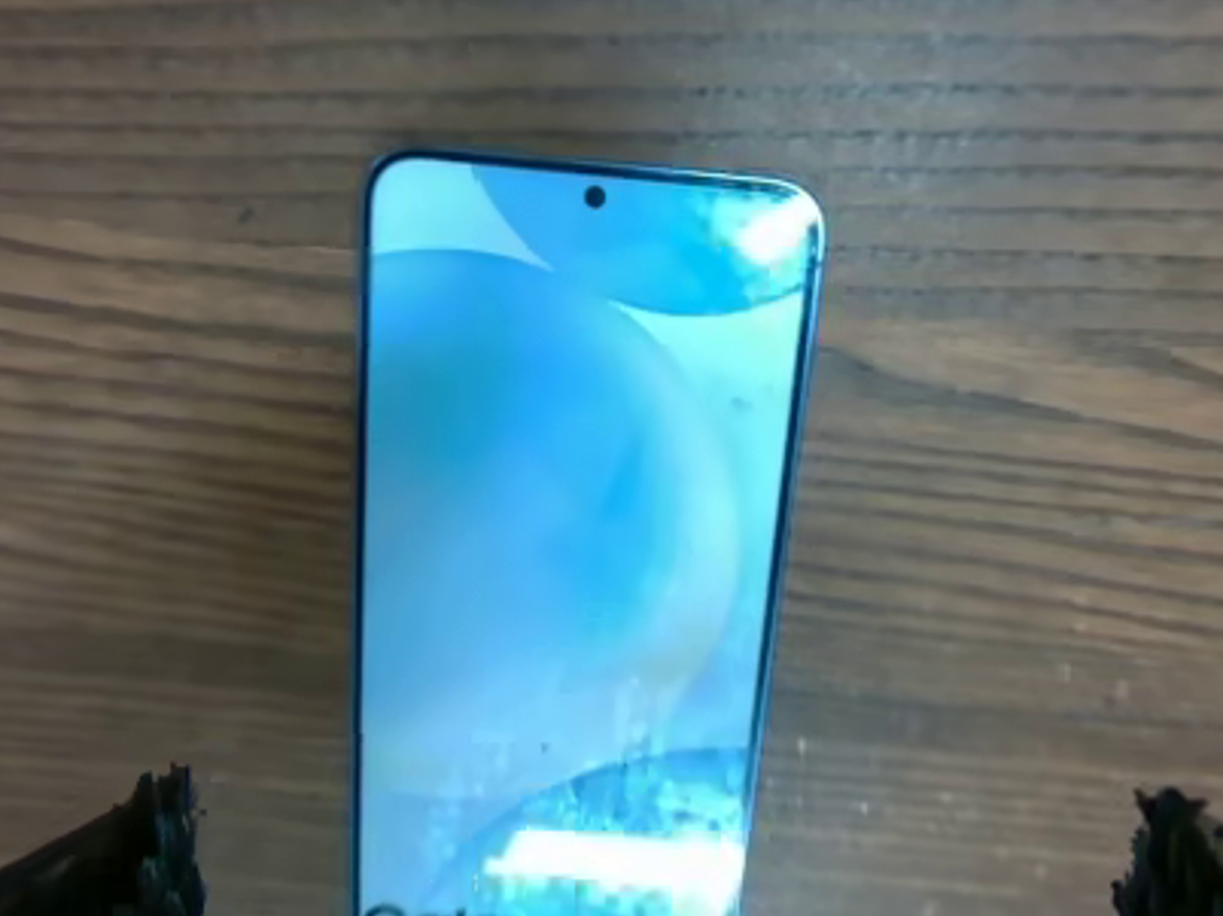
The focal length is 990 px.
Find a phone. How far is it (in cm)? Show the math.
Location: (582, 534)
Edge pixels: (356, 565), (775, 584)
Size in the image = sqrt((775 - 356)^2 + (584 - 565)^2) = 419 px
Actual size ≈ 7.4 cm
Depth = focal length * actual size / size in the image = 990 * 7.4 / 419 = 17.5 cm
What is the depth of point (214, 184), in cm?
16.4
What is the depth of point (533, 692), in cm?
18.1
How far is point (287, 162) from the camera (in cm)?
16.4
